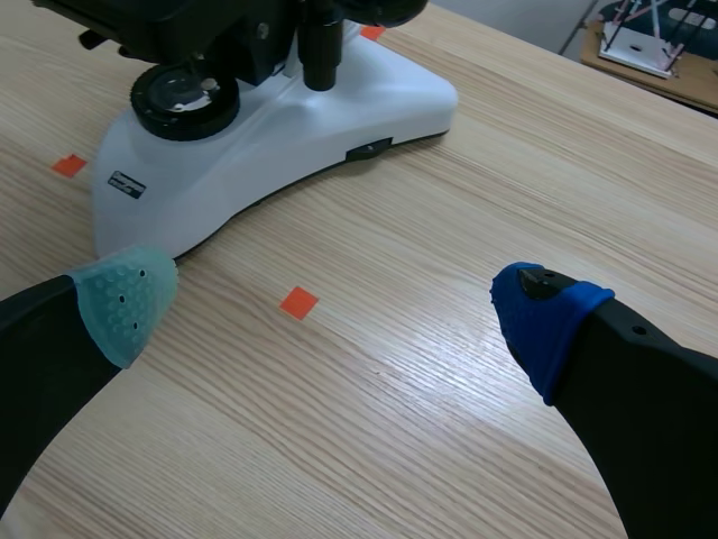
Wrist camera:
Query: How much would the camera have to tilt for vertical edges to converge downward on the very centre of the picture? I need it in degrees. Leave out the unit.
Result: 30
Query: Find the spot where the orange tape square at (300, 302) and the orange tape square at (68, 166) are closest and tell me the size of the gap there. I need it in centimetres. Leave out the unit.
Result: 19.5
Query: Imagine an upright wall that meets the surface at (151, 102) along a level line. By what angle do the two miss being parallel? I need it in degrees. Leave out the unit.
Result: 81
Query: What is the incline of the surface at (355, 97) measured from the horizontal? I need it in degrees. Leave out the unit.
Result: 23
